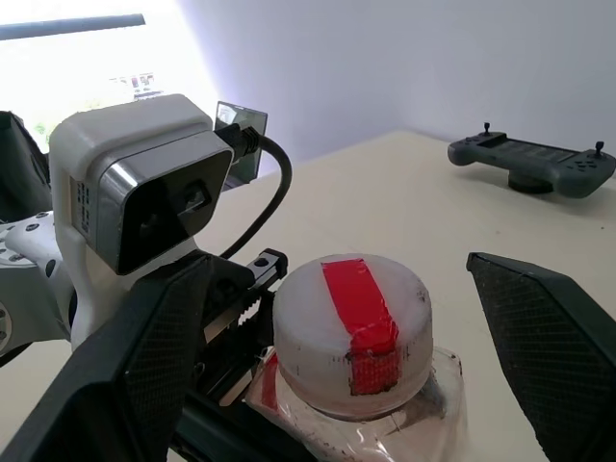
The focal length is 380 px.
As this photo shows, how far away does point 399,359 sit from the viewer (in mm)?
83

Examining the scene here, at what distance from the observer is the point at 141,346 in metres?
0.061

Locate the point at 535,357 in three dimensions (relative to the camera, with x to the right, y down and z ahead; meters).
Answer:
(0.046, 0.024, 0.073)

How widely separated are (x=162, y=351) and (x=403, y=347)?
0.164 ft

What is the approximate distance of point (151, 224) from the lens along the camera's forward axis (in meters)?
0.113

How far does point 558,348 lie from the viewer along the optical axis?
0.067 metres

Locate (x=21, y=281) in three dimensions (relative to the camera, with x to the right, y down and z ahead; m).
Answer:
(-0.124, 0.022, 0.166)

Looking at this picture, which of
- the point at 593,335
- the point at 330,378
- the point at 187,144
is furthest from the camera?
the point at 187,144

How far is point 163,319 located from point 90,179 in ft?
0.179

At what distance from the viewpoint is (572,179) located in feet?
1.438

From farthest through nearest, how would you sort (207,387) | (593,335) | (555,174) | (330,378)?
(555,174), (207,387), (330,378), (593,335)

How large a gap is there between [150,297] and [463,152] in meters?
0.589

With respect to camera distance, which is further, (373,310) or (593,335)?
(373,310)

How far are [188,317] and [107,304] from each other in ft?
0.247

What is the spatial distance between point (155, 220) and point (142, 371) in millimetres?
61

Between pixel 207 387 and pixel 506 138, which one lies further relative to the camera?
pixel 506 138

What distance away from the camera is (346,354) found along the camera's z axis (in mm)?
80

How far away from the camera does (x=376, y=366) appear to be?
0.268 ft

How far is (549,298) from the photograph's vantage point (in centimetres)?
7.0

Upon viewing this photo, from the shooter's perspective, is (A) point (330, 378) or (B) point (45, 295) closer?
(A) point (330, 378)

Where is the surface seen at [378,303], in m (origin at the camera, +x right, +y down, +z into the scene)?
(0.017, 0.016, 0.085)

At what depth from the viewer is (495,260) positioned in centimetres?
9.1

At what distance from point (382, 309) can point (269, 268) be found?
10.8 centimetres
